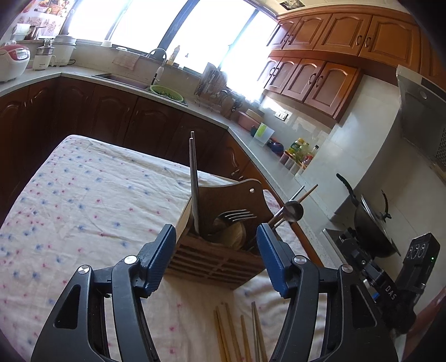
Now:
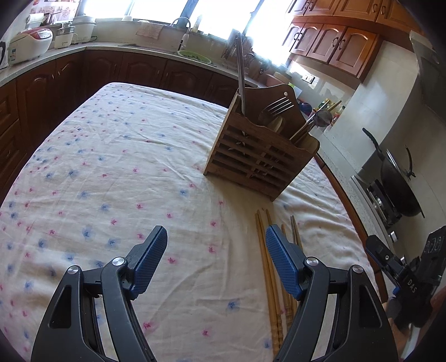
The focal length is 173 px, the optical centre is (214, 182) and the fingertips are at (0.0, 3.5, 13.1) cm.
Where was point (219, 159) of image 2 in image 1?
[175, 266]
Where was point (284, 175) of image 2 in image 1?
[244, 275]
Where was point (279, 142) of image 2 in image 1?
[237, 256]
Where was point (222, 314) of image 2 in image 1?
out of view
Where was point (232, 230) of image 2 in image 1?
[190, 331]
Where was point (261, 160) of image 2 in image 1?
[219, 268]
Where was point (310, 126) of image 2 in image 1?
[276, 222]
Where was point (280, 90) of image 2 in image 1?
[245, 187]
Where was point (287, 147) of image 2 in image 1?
[246, 258]
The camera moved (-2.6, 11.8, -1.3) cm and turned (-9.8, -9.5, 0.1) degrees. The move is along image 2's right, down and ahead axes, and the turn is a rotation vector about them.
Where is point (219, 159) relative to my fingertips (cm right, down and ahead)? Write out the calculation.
In image 1: (175, 266)
Lens distortion: too large to triangulate
Depth by eye ≈ 26.4 cm
Right of the camera = (x - centre x) × depth / focal length = (219 - 214) × 26.4 / 173 = 0.8 cm
Down from the camera = (y - centre y) × depth / focal length = (159 - 182) × 26.4 / 173 = -3.5 cm
From the fingertips = (right, down, depth) - fingertips = (0.8, -3.5, 26.4) - (0.0, 3.5, 13.1) = (0.8, -7.0, 13.3) cm
Between the fingers? no
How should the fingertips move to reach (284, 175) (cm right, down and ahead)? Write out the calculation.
In image 1: (244, 275)
Lens distortion: too large to triangulate
Depth by eye ≈ 27.1 cm
Right of the camera ≈ 11.6 cm
Down from the camera ≈ -1.2 cm
From the fingertips = (right, down, depth) - fingertips = (11.6, -1.2, 27.1) - (0.0, 3.5, 13.1) = (11.6, -4.7, 14.0) cm
Between the fingers? no
